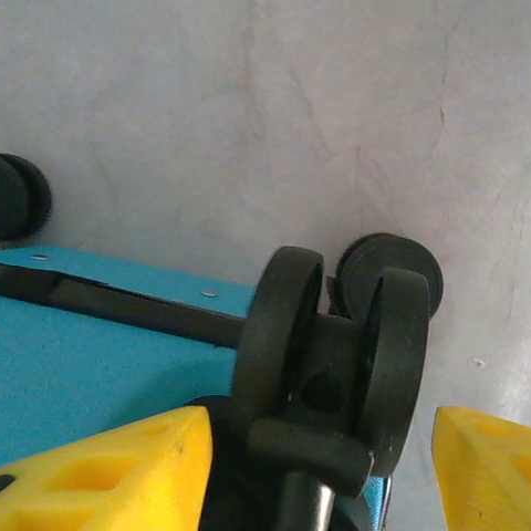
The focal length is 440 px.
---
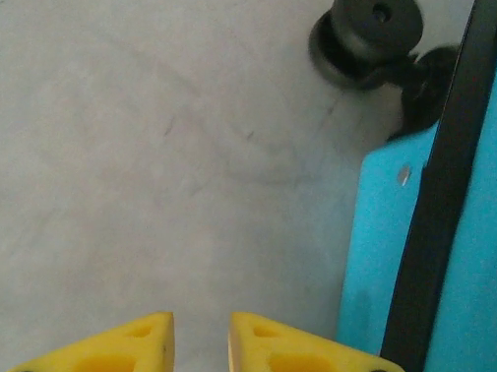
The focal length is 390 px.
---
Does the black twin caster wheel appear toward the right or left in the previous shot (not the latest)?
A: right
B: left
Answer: B: left
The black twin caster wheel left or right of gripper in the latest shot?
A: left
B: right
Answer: B: right
